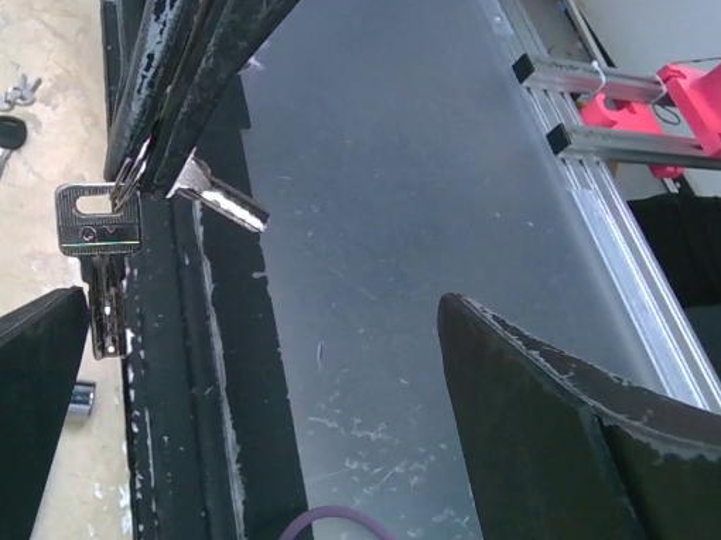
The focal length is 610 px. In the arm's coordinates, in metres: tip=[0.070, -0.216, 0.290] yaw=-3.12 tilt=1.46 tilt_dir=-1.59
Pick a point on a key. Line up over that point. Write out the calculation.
Key: pixel (6, 130)
Spot straight below the gripper: (113, 499)
Error right in the picture ≈ -0.122 m
Error up in the picture ≈ 0.248 m
Picture right, in the arm's axes = (cos(yaw), sin(yaw)) = (cos(-3.12), sin(-3.12)) = (-1.000, -0.022)
Picture up, in the arm's axes = (-sin(yaw), cos(yaw)) = (0.022, -1.000)
Move = error right × picture right + error up × picture up = -0.122 × (-1.000, -0.022) + 0.248 × (0.022, -1.000) = (0.127, -0.245) m
Target = tip + move = (0.070, -0.216) + (0.127, -0.245) = (0.197, -0.461) m
Length of the move = √(0.127² + (-0.245)²) = 0.276 m
Lined up to begin with (within 0.02 m)? 0.276 ≥ 0.02, so no
